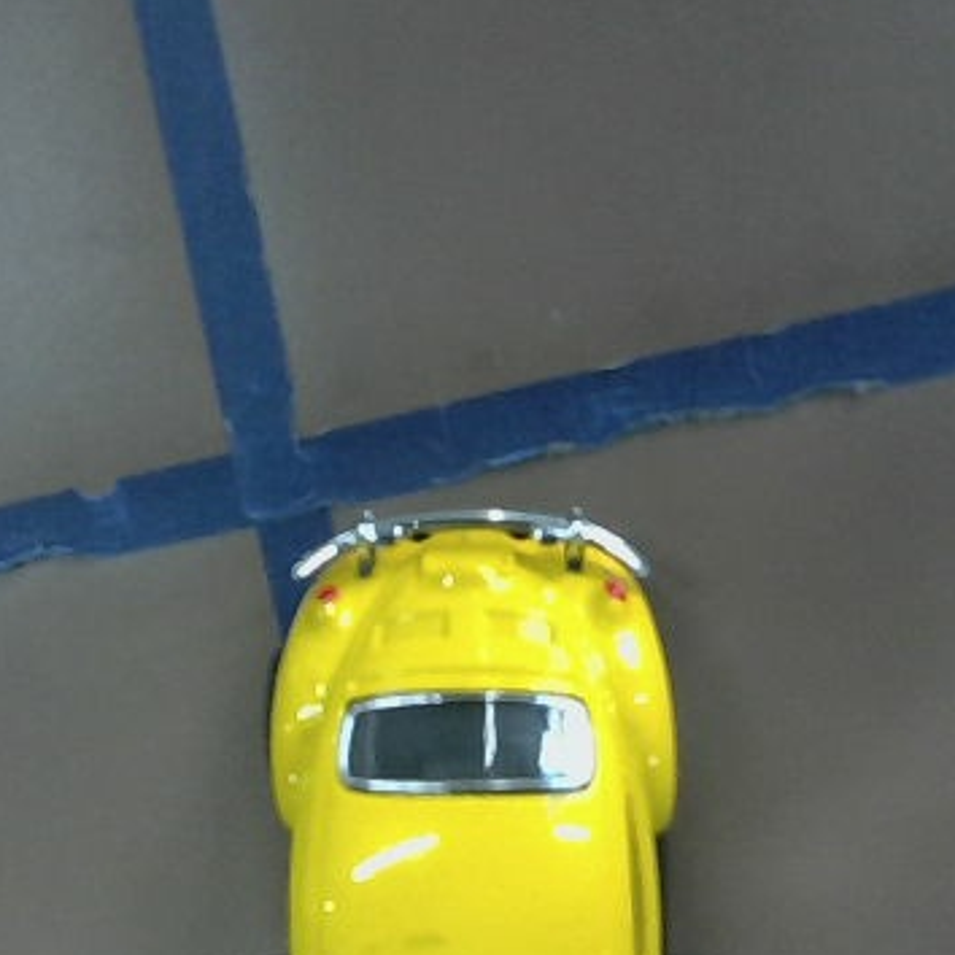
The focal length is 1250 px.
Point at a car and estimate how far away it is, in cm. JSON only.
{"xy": [473, 705], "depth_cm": 13.2}
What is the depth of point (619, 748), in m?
0.135
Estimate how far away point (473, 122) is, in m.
0.157
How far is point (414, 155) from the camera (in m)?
0.158
